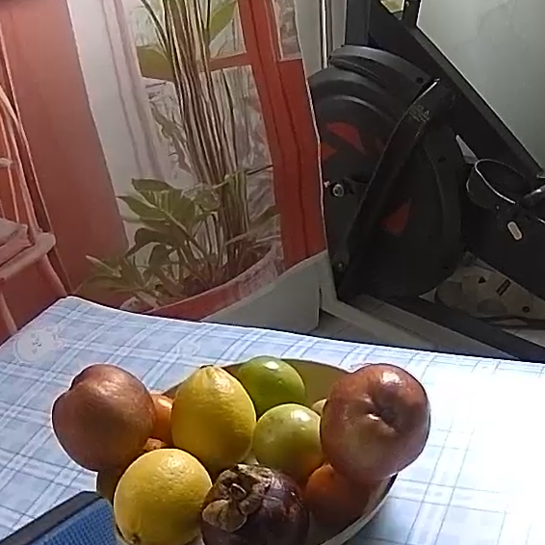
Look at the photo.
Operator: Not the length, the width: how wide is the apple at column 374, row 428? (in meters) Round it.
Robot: 0.06 meters
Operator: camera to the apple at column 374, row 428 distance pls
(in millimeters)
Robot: 365 millimeters
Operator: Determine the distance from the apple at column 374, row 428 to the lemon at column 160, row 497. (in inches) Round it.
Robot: 5 inches
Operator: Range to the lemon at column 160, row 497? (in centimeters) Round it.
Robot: 38 centimeters
